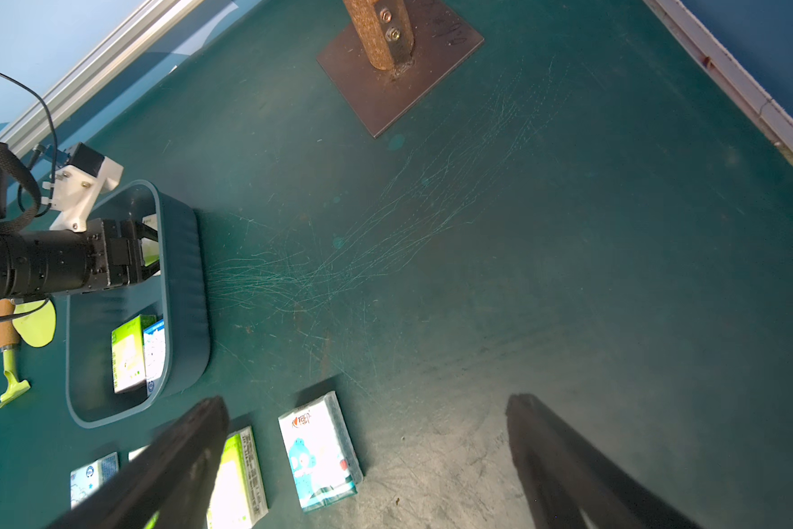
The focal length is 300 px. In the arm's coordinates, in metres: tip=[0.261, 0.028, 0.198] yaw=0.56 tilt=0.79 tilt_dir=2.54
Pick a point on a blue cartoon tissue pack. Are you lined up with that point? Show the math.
Blue cartoon tissue pack: pixel (325, 468)
Spot straight below the gripper: (441, 364)
Gap right in the picture ≈ -0.099 m
Gap up in the picture ≈ -0.082 m
Picture right, in the arm's axes = (cos(yaw), sin(yaw)) = (cos(0.56), sin(0.56)) = (0.847, 0.531)
Picture up, in the arm's axes = (-sin(yaw), cos(yaw)) = (-0.531, 0.847)
Move = gap right * picture right + gap up * picture up = -0.099 * (0.847, 0.531) + (-0.082) * (-0.531, 0.847) = (-0.040, -0.122) m
Goal = tip + move = (0.261, 0.028) + (-0.040, -0.122) = (0.221, -0.094) m
Distance to move = sqrt((-0.040)^2 + (-0.122)^2) = 0.128 m
Lined up (within 0.02 m)? 0.128 >= 0.02, so no
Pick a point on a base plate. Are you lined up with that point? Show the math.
Base plate: pixel (382, 94)
Spot straight below the gripper: (441, 364)
Gap right in the picture ≈ -0.051 m
Gap up in the picture ≈ 0.268 m
Picture right, in the arm's axes = (cos(yaw), sin(yaw)) = (cos(0.56), sin(0.56)) = (0.847, 0.531)
Picture up, in the arm's axes = (-sin(yaw), cos(yaw)) = (-0.531, 0.847)
Move = gap right * picture right + gap up * picture up = -0.051 * (0.847, 0.531) + 0.268 * (-0.531, 0.847) = (-0.186, 0.200) m
Goal = tip + move = (0.261, 0.028) + (-0.186, 0.200) = (0.075, 0.228) m
Distance to move = sqrt((-0.186)^2 + 0.200^2) = 0.273 m
Lined up (within 0.02 m)? 0.273 >= 0.02, so no
